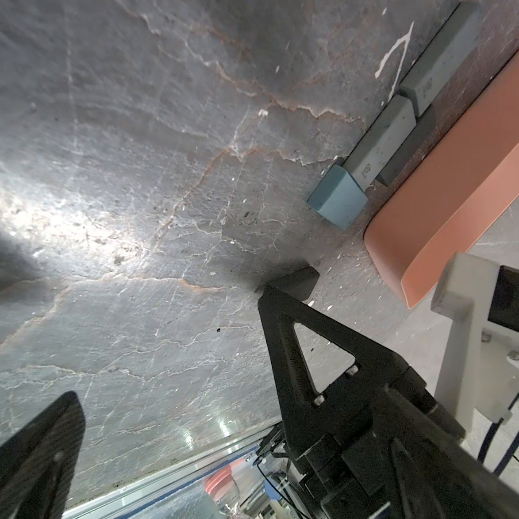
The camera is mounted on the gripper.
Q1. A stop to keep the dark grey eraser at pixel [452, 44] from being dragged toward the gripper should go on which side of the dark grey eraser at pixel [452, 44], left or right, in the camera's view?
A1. left

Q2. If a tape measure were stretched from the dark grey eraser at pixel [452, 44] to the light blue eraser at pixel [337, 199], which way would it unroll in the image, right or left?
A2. left

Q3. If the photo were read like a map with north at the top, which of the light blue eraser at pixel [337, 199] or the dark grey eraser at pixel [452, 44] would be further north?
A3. the dark grey eraser

